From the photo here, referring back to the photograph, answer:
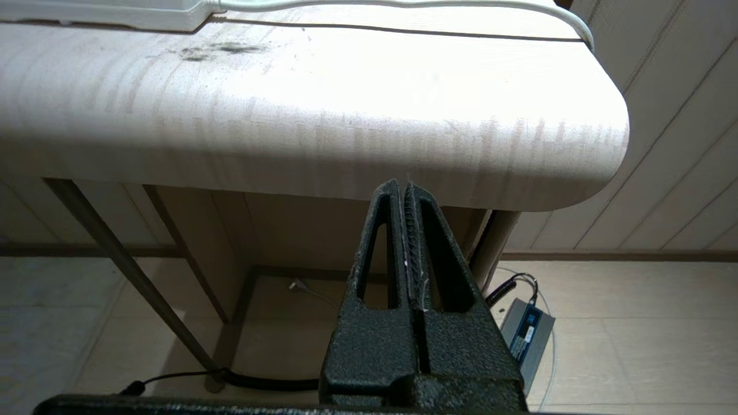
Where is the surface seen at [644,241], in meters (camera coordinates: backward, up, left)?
(-0.933, -0.083, -0.693)

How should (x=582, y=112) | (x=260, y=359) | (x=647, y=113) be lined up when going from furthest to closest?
(x=260, y=359) > (x=647, y=113) > (x=582, y=112)

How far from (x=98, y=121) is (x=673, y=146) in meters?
0.901

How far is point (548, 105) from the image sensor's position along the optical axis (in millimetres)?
238

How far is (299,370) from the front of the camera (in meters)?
0.850

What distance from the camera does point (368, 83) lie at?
0.808 feet

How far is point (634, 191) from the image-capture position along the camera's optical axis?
0.808m

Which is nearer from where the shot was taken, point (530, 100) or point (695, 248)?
point (530, 100)

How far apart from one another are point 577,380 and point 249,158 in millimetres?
884

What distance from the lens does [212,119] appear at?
0.237 metres

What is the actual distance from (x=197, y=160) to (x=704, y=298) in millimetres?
1231

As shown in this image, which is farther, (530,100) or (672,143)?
(672,143)

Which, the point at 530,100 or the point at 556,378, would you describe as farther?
the point at 556,378

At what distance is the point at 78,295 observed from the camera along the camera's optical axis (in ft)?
3.077

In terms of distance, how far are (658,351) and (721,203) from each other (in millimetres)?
363

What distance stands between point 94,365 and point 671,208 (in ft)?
4.419

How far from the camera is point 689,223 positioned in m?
0.873

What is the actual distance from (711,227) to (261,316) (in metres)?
1.112

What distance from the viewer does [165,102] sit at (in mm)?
237

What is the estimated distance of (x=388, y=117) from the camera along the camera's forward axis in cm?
23.7

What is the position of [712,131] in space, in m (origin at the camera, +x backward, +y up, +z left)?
(-0.687, 0.144, -0.636)

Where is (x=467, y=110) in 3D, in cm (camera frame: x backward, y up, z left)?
(-23.8, 6.3, -6.2)

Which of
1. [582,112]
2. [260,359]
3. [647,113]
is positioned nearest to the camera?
[582,112]
